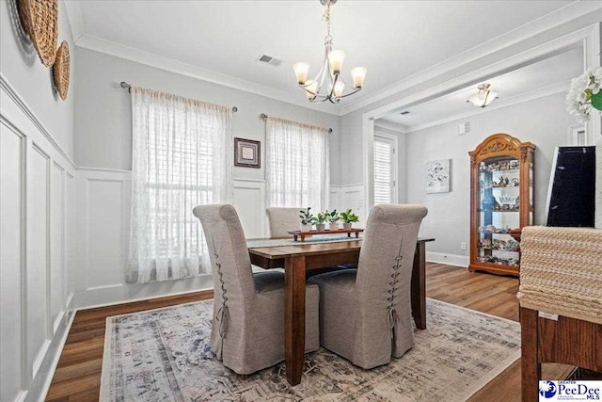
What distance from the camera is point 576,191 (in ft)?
2.91

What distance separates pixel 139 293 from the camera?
3.09m

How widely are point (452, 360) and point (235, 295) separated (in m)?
1.41

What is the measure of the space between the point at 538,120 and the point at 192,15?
452 cm

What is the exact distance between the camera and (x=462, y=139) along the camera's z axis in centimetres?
494

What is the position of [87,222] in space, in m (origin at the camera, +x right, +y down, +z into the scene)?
(-2.05, 0.21, 2.83)

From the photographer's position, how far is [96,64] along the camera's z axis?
292cm

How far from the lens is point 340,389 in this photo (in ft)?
5.05

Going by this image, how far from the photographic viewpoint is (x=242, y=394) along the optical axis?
1495 mm

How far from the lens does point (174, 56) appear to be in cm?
318

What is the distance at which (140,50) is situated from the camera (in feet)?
10.1

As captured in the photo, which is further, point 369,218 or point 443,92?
point 443,92

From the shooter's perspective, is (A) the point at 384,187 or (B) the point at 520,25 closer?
(B) the point at 520,25

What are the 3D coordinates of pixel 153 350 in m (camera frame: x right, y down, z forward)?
(-0.99, 1.00, 1.97)

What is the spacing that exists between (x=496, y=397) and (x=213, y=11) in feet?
10.6

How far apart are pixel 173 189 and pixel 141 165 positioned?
1.30 ft

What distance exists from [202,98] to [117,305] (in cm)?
244

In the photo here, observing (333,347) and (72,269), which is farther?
(72,269)

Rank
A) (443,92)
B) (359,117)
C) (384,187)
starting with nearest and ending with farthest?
1. (443,92)
2. (359,117)
3. (384,187)

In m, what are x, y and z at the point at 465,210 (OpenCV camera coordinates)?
(2.71, 0.16, 4.85)

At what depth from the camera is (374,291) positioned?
5.62 ft

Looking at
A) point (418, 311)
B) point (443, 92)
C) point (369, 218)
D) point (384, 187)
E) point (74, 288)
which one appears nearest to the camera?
point (369, 218)

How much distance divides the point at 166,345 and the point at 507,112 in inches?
205
